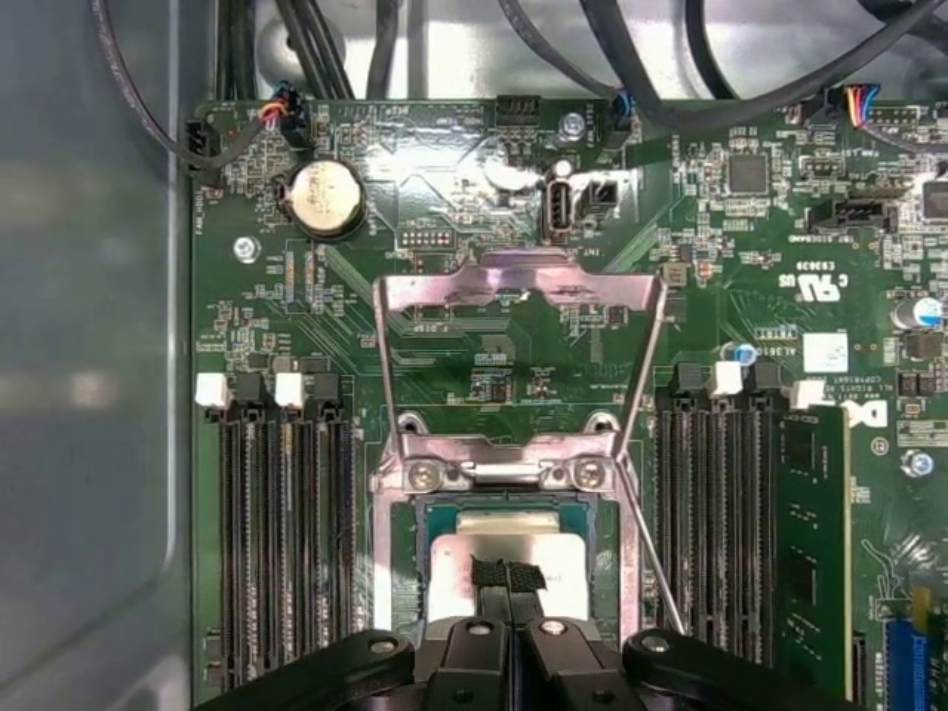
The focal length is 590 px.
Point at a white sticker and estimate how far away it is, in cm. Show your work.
Pixel: (824, 348)
Endpoints: (803, 353), (848, 353)
Apparent size = 848 - 803 = 45 px
Physical size ≈ 1.3 cm
Depth = focal length × physical size / apparent size = 590 × 1.3 / 45 = 17.0 cm
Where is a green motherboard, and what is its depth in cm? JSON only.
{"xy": [791, 233], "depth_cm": 17.3}
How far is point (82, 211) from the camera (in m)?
0.126
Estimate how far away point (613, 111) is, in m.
0.158
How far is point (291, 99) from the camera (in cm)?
15.5
